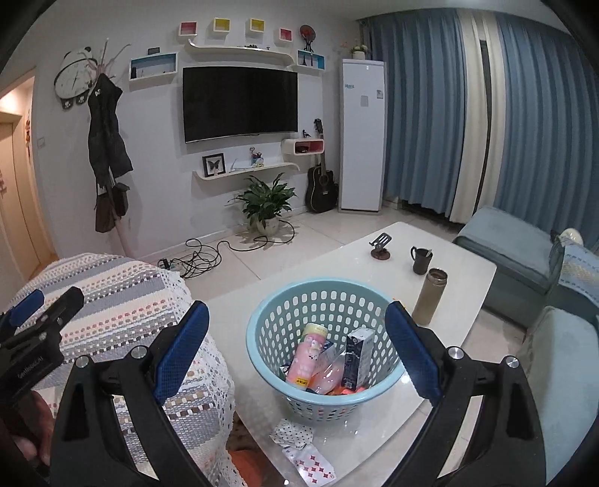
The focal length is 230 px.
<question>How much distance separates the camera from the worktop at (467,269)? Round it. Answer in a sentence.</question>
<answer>The worktop at (467,269) has a depth from the camera of 0.87 m.</answer>
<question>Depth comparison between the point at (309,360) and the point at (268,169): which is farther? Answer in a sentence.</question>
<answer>Of the point at (309,360) and the point at (268,169), the one farther from the camera is the point at (268,169).</answer>
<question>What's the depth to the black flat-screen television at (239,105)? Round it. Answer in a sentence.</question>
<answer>The distance between the lens and the black flat-screen television at (239,105) is 1.63 m.</answer>
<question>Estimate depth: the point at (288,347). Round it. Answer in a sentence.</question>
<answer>The camera sees the point at (288,347) at a depth of 0.48 m.</answer>
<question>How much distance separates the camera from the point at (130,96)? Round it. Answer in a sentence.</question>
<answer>The distance between the camera and the point at (130,96) comes out to 1.09 m.</answer>
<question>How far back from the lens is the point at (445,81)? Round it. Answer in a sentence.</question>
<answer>From the viewpoint of this photo, the point at (445,81) is 1.55 m away.</answer>
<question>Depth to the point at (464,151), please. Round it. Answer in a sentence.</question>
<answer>Seen from the camera, the point at (464,151) lies at a depth of 1.69 m.</answer>
